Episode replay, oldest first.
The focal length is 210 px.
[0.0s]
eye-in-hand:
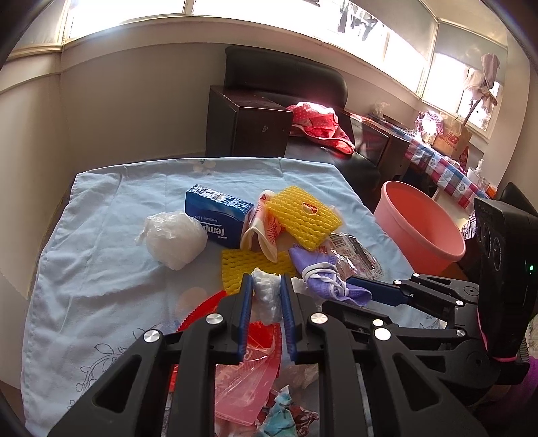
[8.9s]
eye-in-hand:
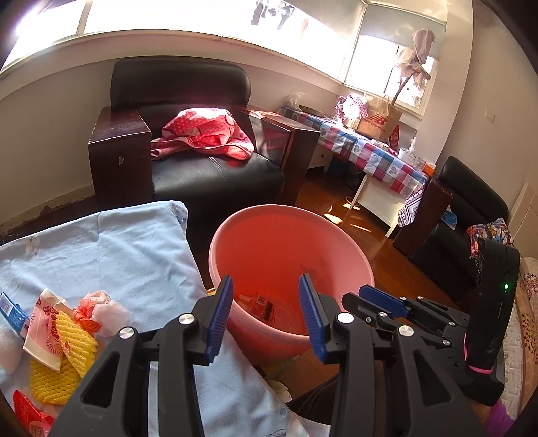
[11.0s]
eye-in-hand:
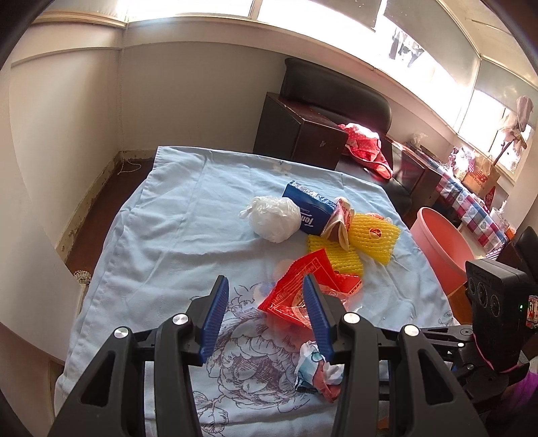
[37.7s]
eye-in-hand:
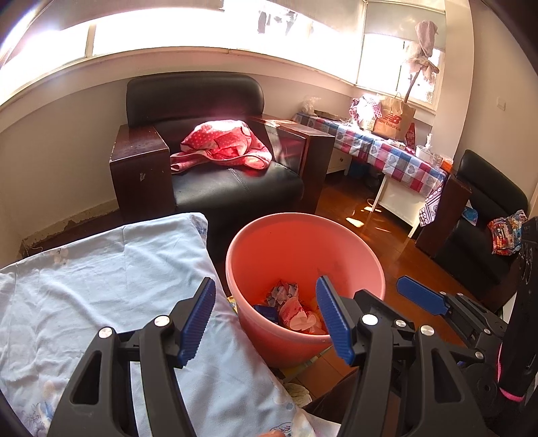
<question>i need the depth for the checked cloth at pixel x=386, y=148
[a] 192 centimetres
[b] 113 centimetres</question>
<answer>b</answer>
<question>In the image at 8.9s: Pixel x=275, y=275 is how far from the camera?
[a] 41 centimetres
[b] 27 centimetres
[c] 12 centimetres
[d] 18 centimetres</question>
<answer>a</answer>
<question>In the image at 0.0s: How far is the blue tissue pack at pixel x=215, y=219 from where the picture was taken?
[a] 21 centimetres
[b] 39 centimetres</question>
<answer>a</answer>
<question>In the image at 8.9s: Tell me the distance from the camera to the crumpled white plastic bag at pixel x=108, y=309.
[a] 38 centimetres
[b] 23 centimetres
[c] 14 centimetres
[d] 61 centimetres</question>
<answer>c</answer>
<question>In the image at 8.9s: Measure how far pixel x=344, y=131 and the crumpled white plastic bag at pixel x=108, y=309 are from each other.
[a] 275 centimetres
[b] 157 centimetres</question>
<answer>b</answer>
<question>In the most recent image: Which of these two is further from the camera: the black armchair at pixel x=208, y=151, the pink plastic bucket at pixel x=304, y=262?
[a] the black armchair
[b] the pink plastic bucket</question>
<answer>a</answer>
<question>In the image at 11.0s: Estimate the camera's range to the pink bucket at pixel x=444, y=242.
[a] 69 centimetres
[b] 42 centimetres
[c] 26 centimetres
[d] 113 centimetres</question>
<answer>b</answer>
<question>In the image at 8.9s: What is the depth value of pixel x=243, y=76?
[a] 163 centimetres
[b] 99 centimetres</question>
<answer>b</answer>
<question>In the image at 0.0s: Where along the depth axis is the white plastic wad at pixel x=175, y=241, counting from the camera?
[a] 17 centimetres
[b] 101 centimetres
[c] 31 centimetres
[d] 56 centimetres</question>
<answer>a</answer>
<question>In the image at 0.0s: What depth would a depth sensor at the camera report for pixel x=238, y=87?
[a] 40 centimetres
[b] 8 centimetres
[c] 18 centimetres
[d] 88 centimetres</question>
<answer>d</answer>
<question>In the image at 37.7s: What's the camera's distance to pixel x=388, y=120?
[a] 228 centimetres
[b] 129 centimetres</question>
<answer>b</answer>
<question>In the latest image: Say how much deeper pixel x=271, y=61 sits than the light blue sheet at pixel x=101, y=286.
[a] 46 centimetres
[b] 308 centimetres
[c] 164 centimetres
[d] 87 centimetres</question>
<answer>d</answer>
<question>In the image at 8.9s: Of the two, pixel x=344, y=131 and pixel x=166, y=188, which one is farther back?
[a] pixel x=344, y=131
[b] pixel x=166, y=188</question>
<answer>a</answer>
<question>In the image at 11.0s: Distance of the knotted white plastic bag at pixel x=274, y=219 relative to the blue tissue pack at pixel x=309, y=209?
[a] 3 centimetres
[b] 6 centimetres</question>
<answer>b</answer>
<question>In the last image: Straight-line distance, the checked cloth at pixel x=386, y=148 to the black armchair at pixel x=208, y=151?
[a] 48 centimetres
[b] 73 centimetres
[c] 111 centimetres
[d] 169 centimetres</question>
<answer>c</answer>
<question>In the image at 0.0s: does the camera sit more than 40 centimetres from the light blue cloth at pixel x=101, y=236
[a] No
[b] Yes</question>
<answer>a</answer>
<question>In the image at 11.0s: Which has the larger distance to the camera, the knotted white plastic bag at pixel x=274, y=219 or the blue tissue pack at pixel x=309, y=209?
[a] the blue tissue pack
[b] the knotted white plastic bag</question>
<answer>a</answer>
